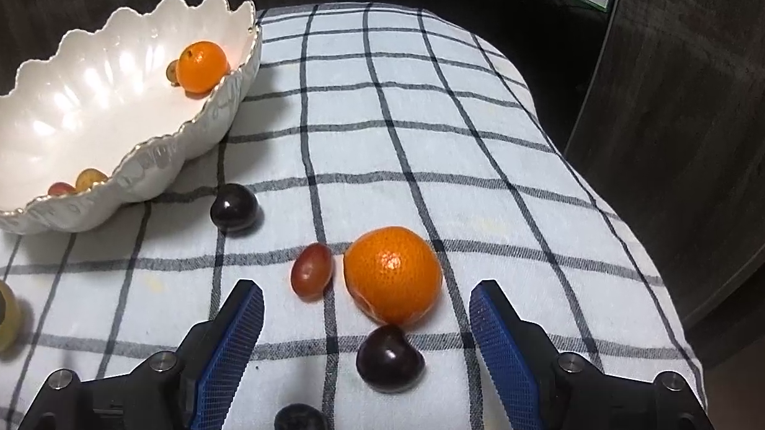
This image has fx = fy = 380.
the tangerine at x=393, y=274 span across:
39 mm
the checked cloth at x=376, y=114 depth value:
278 mm
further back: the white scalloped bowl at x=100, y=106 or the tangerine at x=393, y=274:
The white scalloped bowl
